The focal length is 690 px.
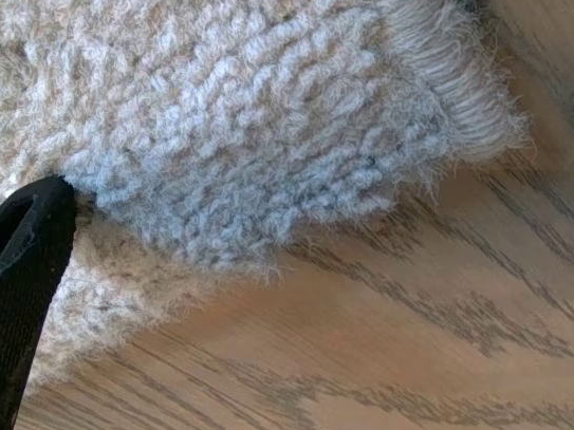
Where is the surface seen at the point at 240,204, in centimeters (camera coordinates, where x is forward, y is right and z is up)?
(12.3, -0.8, 0.2)

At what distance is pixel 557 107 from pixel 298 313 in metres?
0.076

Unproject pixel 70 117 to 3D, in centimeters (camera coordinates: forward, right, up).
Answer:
(11.3, -3.5, 1.6)

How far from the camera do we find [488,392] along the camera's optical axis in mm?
196

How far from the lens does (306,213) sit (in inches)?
4.91

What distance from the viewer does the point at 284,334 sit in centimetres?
17.4

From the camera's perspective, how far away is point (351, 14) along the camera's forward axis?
0.099 m

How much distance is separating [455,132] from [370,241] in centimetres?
4.4

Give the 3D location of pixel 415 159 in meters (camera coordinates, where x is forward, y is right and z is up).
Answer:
(0.116, 0.022, 0.009)

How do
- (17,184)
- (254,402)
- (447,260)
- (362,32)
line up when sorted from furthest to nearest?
1. (254,402)
2. (447,260)
3. (17,184)
4. (362,32)

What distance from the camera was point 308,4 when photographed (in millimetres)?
98

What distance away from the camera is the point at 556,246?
0.151m

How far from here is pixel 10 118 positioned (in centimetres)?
11.4

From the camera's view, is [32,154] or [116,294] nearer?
[32,154]

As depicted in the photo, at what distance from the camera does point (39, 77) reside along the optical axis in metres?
0.109

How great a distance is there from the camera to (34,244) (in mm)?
102

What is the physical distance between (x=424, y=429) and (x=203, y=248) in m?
0.115

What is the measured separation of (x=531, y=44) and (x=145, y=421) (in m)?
0.152

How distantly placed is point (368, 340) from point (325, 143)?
0.078 metres

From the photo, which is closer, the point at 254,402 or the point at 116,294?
the point at 116,294

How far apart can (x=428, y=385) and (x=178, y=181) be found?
10.8 centimetres

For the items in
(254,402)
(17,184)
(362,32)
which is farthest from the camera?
(254,402)
